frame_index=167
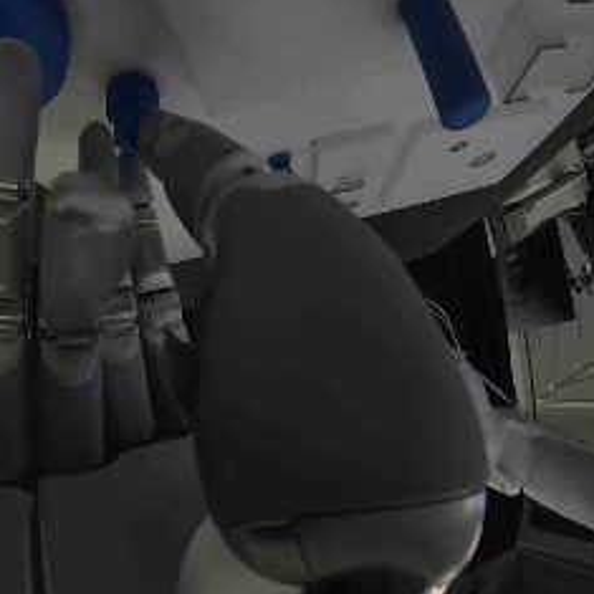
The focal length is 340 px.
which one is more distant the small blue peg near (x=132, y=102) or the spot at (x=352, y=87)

The spot at (x=352, y=87).

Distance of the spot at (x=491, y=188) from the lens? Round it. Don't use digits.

Thirty-seven centimetres.

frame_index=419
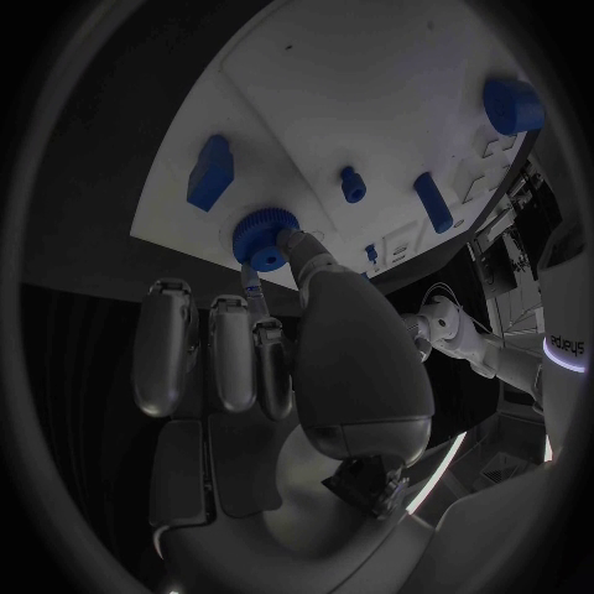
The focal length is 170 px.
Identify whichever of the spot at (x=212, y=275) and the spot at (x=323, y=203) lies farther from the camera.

The spot at (x=212, y=275).

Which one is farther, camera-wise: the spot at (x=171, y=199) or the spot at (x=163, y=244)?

The spot at (x=163, y=244).

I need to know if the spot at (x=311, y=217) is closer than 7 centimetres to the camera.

No.

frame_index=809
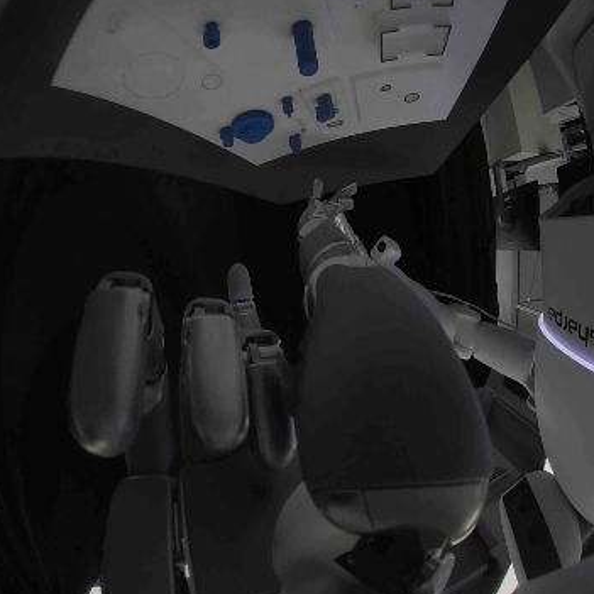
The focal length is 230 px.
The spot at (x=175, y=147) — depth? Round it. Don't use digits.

Thirty-one centimetres.

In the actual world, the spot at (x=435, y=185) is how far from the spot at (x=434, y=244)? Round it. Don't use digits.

Thirty centimetres.

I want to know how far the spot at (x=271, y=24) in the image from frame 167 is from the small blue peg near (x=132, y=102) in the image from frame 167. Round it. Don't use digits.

Six centimetres.

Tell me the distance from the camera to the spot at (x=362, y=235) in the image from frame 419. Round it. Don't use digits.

Nineteen centimetres.

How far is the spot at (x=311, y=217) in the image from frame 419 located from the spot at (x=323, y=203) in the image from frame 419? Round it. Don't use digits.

Three centimetres.

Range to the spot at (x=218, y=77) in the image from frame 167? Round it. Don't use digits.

Eleven centimetres.

